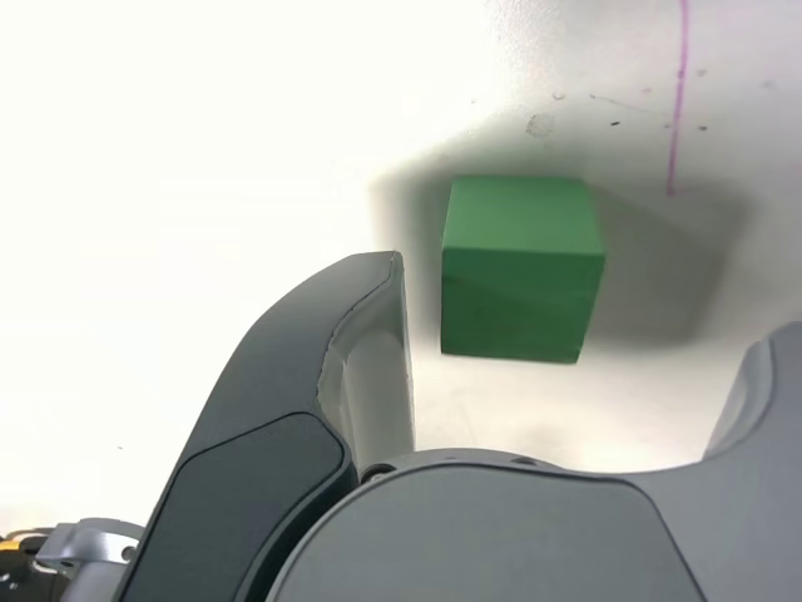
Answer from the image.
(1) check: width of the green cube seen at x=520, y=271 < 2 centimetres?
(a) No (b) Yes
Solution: (a)
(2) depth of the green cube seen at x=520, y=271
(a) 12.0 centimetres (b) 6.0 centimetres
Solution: (a)
